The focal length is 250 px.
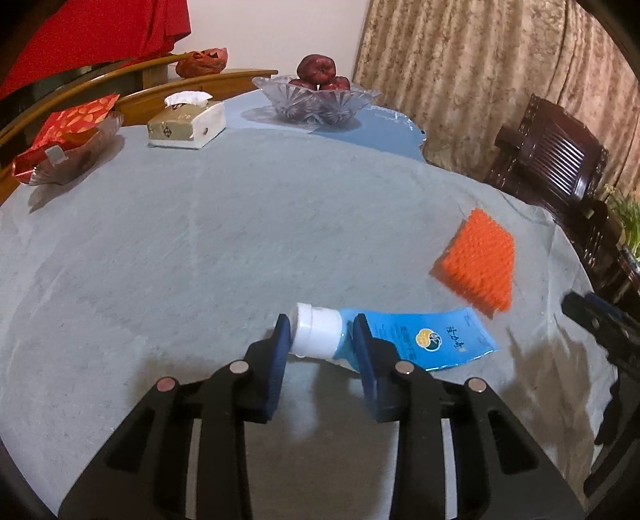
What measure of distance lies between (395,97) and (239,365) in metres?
2.350

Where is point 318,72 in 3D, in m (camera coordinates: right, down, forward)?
(-0.008, -0.370, 0.374)

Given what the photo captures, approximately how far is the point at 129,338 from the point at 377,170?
0.308m

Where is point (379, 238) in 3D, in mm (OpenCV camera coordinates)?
(50, -21, 212)

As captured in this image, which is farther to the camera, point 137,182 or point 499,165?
point 499,165

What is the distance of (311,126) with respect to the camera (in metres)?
0.429

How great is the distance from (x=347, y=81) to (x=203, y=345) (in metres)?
0.562

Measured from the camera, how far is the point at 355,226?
22.0 cm

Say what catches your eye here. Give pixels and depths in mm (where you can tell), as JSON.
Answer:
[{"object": "worktop", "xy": [200, 248], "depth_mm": 178}, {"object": "blue tube", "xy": [400, 336], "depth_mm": 135}, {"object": "fruit bowl", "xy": [316, 100], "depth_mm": 367}, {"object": "orange mat", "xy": [480, 260], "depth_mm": 184}, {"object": "curtain", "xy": [500, 80]}, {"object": "tissue box", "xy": [186, 124], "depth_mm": 279}]

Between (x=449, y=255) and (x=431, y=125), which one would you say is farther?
(x=431, y=125)

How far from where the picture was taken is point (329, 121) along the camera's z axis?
0.426 m

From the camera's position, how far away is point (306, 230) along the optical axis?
0.206 metres

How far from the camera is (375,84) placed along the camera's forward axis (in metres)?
1.798

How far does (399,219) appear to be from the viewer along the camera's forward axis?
0.236m

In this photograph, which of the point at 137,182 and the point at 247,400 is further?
the point at 137,182

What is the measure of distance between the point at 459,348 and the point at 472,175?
82.39 inches

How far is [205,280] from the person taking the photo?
0.158 m

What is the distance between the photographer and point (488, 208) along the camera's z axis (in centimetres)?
27.5
